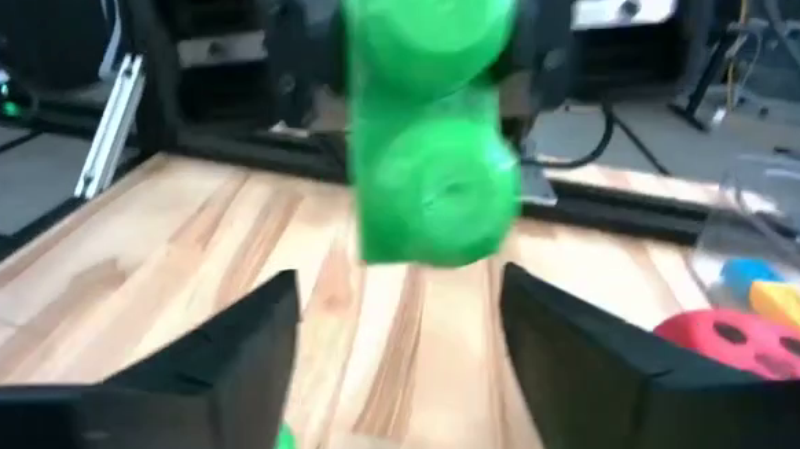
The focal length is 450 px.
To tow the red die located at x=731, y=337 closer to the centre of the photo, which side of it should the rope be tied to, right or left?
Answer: left
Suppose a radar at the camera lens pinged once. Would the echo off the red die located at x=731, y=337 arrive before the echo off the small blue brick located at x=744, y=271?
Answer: yes
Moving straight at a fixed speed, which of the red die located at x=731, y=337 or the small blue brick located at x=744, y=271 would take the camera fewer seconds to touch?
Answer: the red die
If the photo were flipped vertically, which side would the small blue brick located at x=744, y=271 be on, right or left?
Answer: right
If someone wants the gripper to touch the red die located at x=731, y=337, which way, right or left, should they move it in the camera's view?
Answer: right
